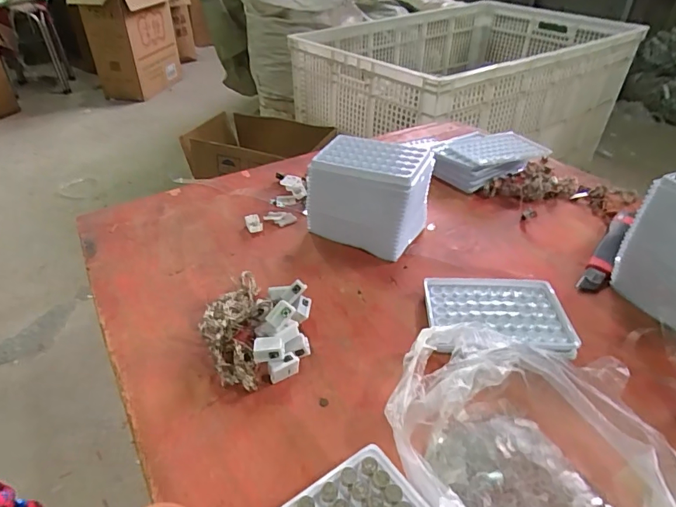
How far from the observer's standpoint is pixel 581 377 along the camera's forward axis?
34.5 centimetres

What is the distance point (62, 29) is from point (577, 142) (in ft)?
8.02

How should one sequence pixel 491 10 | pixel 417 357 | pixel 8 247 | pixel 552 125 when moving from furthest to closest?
pixel 491 10, pixel 552 125, pixel 8 247, pixel 417 357

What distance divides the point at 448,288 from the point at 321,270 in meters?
0.15

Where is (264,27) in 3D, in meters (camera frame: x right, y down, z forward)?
(-0.269, -0.828, 1.650)

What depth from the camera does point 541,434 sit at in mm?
368

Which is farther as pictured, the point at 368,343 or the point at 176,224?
the point at 176,224

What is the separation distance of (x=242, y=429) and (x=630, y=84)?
260.8 cm

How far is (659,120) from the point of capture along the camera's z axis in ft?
7.38

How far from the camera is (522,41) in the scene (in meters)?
1.93

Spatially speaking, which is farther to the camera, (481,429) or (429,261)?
(429,261)

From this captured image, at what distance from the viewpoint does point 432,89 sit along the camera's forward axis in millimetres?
1124

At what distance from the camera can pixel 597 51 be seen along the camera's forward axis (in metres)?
1.41

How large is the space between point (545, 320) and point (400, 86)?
35.11 inches

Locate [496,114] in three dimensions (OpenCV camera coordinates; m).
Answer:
(0.449, -0.395, 1.304)

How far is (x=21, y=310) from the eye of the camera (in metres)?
1.16

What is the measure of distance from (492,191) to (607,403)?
1.305 ft

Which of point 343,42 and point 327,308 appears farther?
point 343,42

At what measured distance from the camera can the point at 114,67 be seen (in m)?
2.27

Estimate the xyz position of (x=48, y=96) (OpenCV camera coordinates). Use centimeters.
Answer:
(-157.5, -85.4, 239.9)

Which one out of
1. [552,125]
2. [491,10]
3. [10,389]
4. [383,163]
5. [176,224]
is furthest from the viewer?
[491,10]

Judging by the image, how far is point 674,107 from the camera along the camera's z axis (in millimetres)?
2202

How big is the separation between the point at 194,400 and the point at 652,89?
2617mm
